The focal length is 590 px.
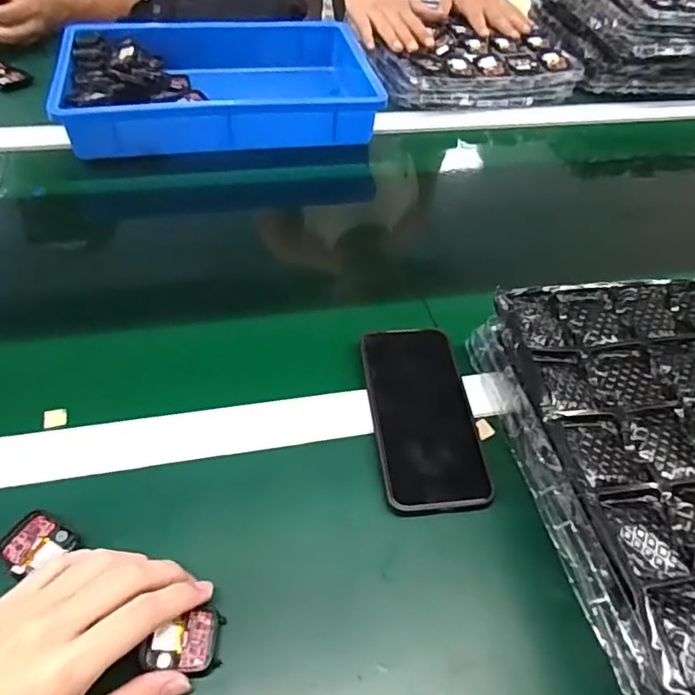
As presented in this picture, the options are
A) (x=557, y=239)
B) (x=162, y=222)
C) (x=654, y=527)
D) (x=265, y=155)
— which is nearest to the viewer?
(x=654, y=527)

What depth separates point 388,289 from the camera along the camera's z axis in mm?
1422

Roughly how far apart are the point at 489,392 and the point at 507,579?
154 mm

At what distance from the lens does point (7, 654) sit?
0.930 ft

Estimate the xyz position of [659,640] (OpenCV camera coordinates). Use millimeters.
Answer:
(156, 147, 293)

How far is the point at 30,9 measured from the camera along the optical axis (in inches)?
31.60

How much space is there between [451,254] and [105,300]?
0.80m

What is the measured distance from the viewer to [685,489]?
1.203 ft

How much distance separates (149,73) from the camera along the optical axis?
2.324ft

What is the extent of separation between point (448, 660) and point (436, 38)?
778 mm

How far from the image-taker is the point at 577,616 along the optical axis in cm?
37.4

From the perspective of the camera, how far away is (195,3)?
2.623 feet

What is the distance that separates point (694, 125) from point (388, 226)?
2.090 ft

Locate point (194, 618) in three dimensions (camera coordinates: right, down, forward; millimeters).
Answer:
(-92, 162, 351)

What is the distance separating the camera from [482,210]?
1.42 m

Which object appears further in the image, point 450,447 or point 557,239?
point 557,239

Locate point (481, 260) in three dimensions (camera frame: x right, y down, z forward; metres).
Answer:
(0.334, -0.217, 1.464)

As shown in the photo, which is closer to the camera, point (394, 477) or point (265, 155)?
point (394, 477)

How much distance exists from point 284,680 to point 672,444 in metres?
0.29

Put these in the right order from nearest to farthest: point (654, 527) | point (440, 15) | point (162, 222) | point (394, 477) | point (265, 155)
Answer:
point (654, 527), point (394, 477), point (265, 155), point (440, 15), point (162, 222)

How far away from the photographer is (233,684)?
34.0cm

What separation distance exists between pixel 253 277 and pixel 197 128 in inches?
27.53

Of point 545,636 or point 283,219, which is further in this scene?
point 283,219
